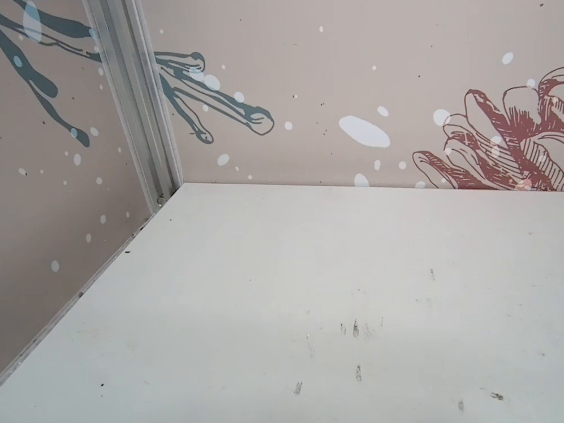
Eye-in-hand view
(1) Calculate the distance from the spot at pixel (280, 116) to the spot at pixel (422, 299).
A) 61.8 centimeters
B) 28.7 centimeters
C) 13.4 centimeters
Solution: B)
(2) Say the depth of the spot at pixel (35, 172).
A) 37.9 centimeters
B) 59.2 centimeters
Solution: A)
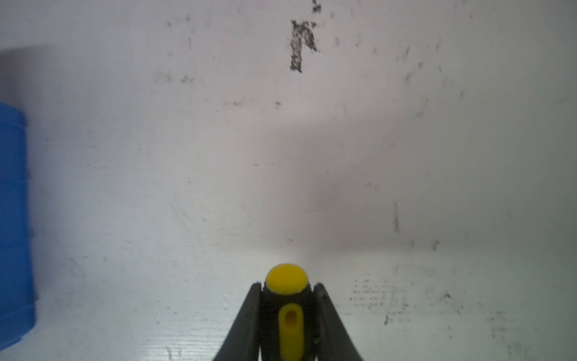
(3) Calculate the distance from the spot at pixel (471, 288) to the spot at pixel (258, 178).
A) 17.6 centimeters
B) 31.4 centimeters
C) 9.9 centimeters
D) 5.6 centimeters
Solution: A)
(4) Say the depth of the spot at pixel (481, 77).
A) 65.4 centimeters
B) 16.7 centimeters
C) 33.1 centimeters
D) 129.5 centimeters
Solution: B)
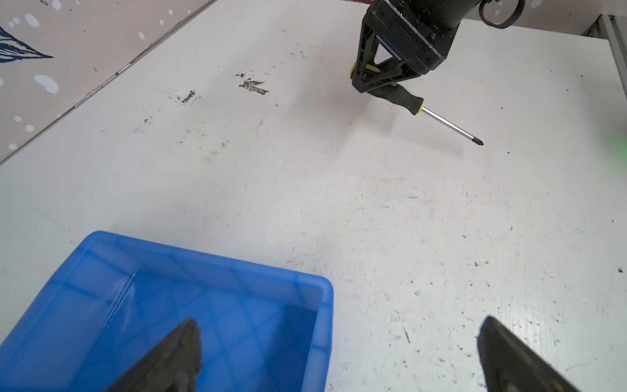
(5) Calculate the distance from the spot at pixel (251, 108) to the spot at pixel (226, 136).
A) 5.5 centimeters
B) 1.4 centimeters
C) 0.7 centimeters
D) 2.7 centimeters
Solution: A)
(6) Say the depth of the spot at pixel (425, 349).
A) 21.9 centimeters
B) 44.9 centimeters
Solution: A)
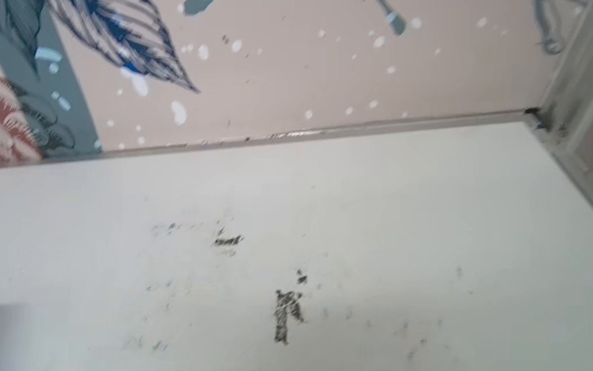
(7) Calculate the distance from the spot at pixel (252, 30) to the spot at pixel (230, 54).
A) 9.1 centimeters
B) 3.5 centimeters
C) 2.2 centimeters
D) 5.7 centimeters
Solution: B)
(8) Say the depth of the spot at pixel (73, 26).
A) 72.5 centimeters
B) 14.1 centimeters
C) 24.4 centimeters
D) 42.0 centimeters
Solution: D)
